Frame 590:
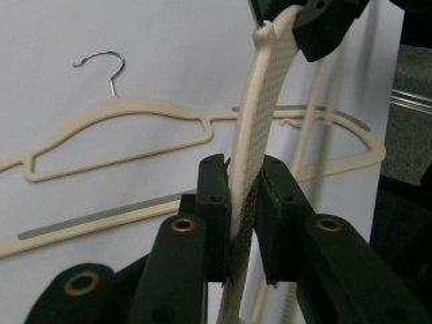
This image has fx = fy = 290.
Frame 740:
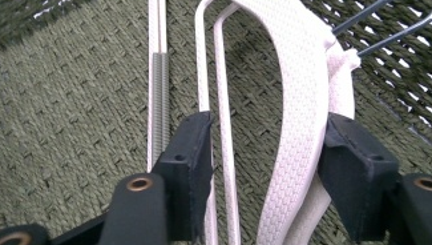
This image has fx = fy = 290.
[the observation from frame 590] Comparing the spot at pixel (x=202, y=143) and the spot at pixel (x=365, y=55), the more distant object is the spot at pixel (x=365, y=55).
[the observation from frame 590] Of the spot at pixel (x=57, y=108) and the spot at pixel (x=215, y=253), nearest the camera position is the spot at pixel (x=215, y=253).
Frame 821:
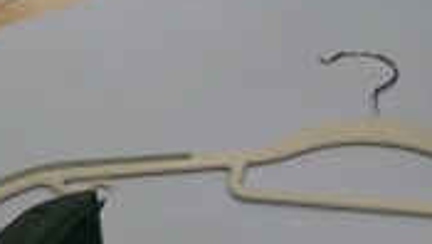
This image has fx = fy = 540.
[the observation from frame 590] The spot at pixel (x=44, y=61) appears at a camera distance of 12 inches.
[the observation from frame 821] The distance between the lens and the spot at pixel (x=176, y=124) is 13 inches.
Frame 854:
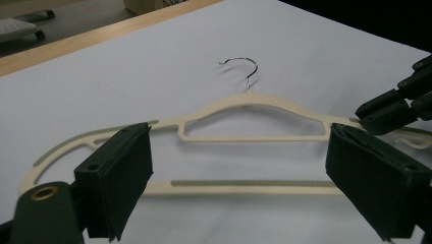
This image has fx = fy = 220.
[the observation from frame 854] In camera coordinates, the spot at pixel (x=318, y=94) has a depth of 12 inches.
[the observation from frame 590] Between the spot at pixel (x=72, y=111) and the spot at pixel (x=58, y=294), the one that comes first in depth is the spot at pixel (x=58, y=294).
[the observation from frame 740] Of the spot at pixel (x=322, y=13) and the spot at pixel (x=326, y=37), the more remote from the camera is the spot at pixel (x=322, y=13).
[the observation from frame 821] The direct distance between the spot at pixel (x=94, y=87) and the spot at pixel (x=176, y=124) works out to 3 inches.
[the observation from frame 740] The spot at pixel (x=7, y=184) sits 8 inches from the camera.
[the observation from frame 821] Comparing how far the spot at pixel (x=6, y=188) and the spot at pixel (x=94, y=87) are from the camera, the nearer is the spot at pixel (x=6, y=188).
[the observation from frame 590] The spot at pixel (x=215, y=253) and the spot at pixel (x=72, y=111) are 9 inches apart.
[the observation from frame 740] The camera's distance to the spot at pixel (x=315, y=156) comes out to 3 inches.
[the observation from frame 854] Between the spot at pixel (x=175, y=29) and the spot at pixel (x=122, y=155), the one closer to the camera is the spot at pixel (x=122, y=155).
